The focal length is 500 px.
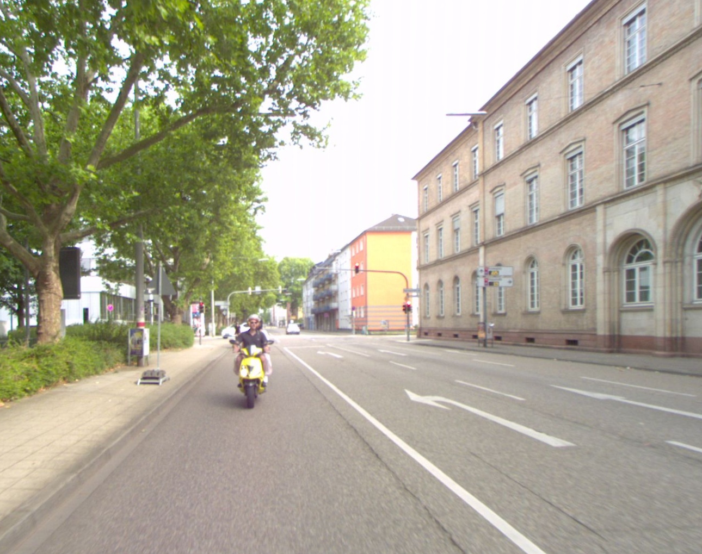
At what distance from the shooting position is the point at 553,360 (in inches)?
775

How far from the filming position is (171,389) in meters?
11.0

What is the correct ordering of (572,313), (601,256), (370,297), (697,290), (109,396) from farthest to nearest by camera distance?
(370,297) → (572,313) → (601,256) → (697,290) → (109,396)

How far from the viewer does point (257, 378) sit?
868cm

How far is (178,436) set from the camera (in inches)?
271

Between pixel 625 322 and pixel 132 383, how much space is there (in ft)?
59.2

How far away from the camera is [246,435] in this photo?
23.0 ft

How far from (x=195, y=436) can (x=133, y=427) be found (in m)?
1.02

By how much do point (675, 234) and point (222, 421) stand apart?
642 inches

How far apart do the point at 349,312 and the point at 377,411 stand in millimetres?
62849

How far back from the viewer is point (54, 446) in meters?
5.61

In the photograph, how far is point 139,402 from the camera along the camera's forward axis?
30.1 feet

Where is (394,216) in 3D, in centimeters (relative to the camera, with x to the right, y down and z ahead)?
(468, -722, 6510)

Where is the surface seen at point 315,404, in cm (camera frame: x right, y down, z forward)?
(-79, 258, 978)

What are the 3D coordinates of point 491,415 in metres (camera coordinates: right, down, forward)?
(2.23, 2.33, 8.52)

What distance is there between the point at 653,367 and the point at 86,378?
16328 millimetres

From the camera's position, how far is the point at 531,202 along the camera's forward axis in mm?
27246

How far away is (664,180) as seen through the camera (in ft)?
61.0

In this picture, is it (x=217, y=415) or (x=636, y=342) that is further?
(x=636, y=342)

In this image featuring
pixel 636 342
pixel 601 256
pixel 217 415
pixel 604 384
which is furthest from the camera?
pixel 601 256

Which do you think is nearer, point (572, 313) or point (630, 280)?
point (630, 280)

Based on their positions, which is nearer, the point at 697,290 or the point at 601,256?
the point at 697,290

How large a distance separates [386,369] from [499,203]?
17208mm
